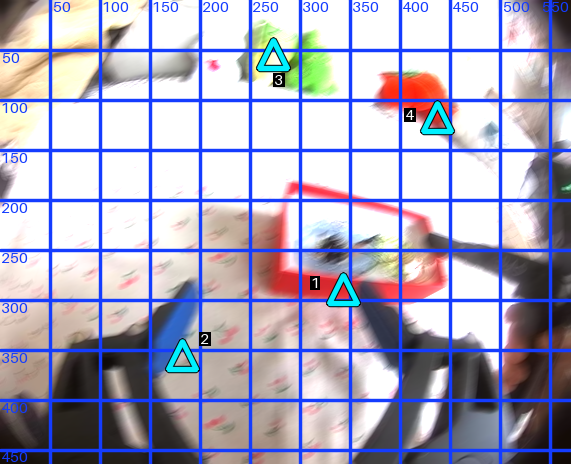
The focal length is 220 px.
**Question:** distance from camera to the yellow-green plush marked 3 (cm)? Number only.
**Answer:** 41.3

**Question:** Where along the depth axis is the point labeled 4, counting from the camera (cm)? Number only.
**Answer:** 59.5

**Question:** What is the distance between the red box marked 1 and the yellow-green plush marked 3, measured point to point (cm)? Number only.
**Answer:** 52.7

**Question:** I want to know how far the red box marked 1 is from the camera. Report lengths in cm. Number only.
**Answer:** 17.4

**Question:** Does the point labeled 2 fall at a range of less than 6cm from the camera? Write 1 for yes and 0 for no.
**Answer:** 0

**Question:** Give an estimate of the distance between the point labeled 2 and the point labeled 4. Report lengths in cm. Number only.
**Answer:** 97.3

